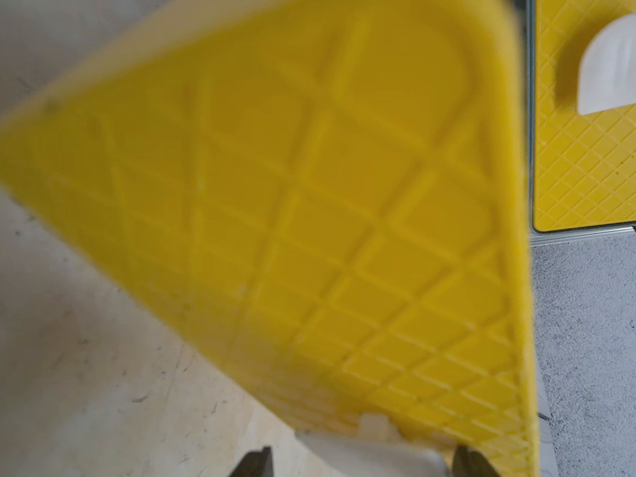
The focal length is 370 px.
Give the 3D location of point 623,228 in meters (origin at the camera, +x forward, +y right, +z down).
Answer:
(0.210, 0.188, -0.006)

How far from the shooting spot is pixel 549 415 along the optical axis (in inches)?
22.46

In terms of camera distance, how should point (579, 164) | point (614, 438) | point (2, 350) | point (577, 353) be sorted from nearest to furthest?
point (2, 350)
point (579, 164)
point (614, 438)
point (577, 353)

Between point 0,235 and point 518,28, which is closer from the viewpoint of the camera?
point 0,235

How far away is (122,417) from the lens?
0.126 meters

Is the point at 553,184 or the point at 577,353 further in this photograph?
the point at 577,353

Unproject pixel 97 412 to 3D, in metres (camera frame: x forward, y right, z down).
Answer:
(0.119, -0.067, 0.050)

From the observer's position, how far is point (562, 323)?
0.629m

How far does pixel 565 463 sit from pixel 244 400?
0.603 meters

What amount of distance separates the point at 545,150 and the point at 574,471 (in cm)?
56.9

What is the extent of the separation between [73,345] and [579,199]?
0.251 metres

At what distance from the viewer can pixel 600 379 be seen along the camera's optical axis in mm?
562

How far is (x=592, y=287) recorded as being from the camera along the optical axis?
2.090 ft

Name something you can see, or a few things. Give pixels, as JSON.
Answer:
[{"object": "white handle", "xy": [383, 465]}]

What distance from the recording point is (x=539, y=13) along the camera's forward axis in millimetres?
163

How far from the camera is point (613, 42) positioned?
0.508 feet

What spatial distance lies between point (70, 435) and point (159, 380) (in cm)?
3.3

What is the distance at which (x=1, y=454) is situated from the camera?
9.6 centimetres
